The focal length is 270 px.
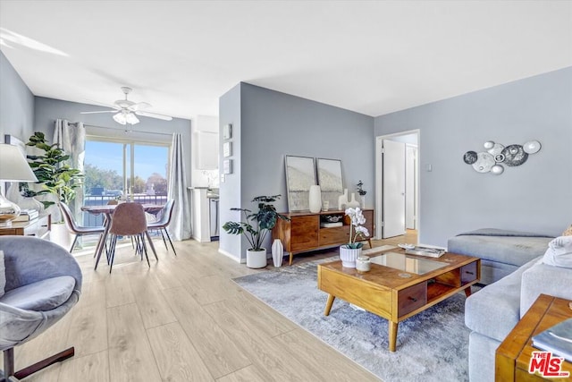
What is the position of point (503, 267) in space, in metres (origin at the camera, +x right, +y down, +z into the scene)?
(2.13, 0.74, 2.65)

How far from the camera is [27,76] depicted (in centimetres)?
356

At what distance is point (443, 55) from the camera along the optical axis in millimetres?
2986

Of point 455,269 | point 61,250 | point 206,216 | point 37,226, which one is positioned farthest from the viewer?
point 206,216

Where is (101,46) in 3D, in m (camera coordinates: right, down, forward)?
(-1.89, -1.48, 2.78)

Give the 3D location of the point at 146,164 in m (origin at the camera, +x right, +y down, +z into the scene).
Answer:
(-2.79, -0.54, 5.41)

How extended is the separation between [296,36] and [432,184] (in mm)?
3403

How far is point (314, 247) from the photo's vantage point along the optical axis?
399 cm

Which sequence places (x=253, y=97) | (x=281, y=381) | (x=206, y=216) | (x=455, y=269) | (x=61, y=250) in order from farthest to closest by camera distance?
(x=206, y=216) → (x=253, y=97) → (x=455, y=269) → (x=61, y=250) → (x=281, y=381)

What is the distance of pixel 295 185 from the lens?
4.29 metres

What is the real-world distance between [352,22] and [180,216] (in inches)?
178

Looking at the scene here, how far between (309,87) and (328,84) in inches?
10.9

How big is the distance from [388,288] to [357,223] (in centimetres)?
63

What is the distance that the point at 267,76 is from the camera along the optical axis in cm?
358

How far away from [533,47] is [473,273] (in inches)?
96.5

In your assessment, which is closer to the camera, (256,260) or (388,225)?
(256,260)

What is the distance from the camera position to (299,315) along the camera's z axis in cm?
223

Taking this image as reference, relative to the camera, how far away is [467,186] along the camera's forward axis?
4.20 meters

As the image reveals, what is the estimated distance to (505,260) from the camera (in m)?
2.64

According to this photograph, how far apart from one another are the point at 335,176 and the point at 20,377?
14.1 ft

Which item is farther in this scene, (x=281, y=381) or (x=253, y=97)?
(x=253, y=97)

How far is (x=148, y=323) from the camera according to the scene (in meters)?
2.12

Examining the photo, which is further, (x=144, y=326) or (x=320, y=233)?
(x=320, y=233)
